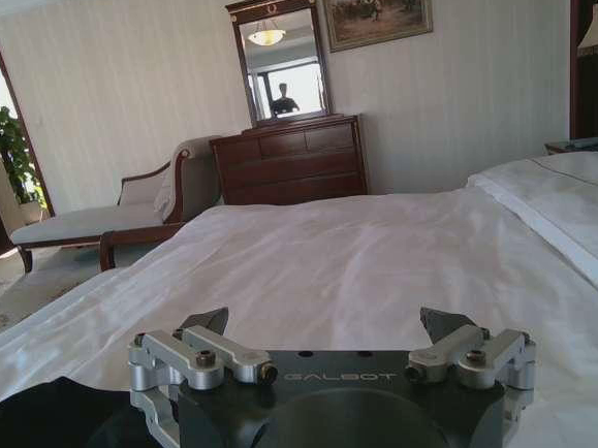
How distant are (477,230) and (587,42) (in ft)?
4.900

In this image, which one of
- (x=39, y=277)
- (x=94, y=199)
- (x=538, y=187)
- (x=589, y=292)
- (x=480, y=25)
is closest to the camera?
(x=589, y=292)

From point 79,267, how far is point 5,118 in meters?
2.781

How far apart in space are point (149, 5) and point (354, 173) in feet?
7.467

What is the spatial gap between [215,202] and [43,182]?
1.955 meters

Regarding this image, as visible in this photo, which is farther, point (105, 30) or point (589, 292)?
point (105, 30)

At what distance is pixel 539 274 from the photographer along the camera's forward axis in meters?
0.685

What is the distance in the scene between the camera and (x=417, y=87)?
3.153 meters

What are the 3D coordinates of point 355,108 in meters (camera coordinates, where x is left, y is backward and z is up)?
(-0.465, -3.302, 0.943)

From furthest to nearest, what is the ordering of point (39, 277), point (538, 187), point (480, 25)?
point (39, 277)
point (480, 25)
point (538, 187)

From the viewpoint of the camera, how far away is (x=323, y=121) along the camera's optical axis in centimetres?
292.3

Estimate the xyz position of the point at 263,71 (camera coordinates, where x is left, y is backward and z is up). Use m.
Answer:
(0.289, -3.335, 1.258)

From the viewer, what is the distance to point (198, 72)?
3486 mm

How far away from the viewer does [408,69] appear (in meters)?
3.133

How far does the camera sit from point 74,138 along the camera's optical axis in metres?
3.924

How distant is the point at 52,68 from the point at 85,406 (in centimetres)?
418.4

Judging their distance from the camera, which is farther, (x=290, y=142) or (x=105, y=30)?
(x=105, y=30)

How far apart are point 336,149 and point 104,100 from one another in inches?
90.07

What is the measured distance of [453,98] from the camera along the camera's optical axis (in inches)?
122.86

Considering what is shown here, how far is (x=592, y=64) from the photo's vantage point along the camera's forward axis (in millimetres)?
2719

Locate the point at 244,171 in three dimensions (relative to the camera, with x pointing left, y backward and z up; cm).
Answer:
(42.4, -314.9, 40.4)

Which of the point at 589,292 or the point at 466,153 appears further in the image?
the point at 466,153

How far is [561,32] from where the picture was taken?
2.841m
